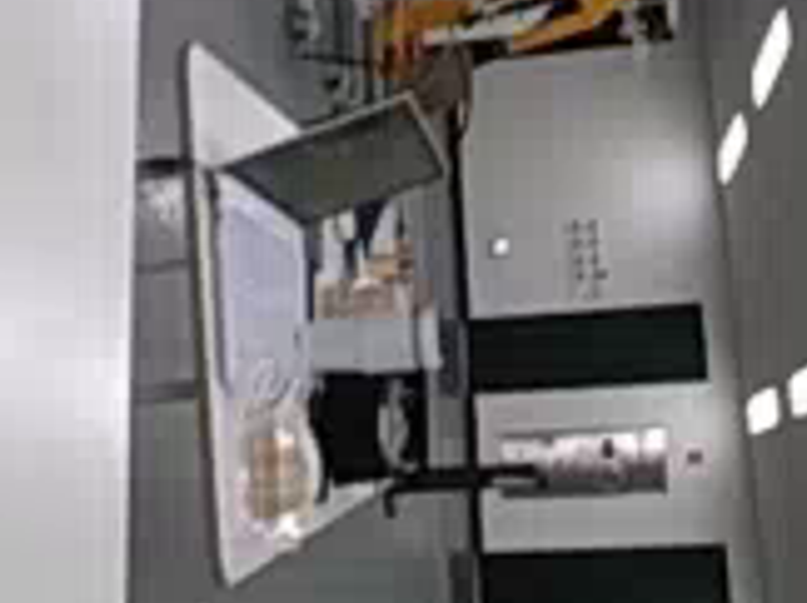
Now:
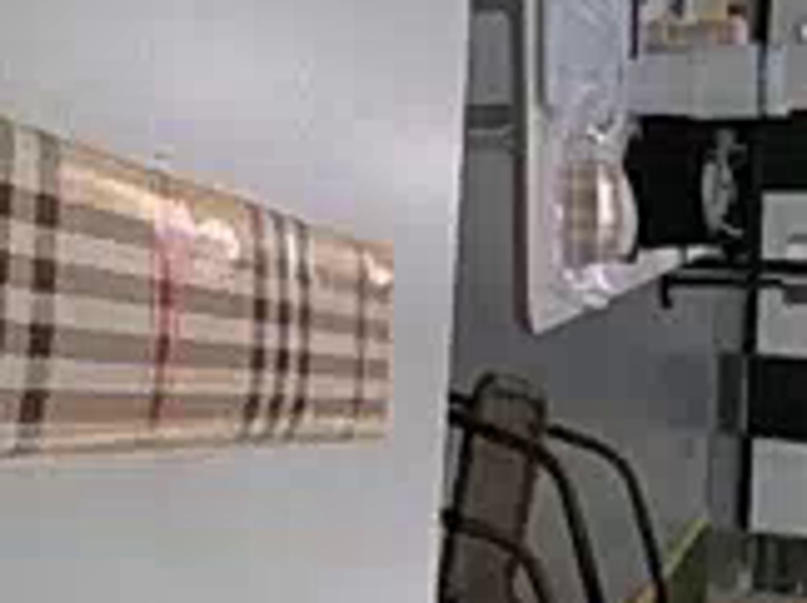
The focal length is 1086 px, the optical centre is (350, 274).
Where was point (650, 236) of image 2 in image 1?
[339, 474]
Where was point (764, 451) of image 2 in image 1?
out of view
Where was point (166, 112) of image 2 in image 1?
out of view
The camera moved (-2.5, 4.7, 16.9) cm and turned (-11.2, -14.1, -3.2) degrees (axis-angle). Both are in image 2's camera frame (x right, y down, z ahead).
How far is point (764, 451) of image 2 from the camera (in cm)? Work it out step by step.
Same point in image 1: out of view, so can't triangulate
Depth by eye ≈ 1018.1 cm
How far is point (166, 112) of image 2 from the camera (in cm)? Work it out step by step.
Same point in image 1: out of view, so can't triangulate
Depth by eye ≈ 29.7 cm
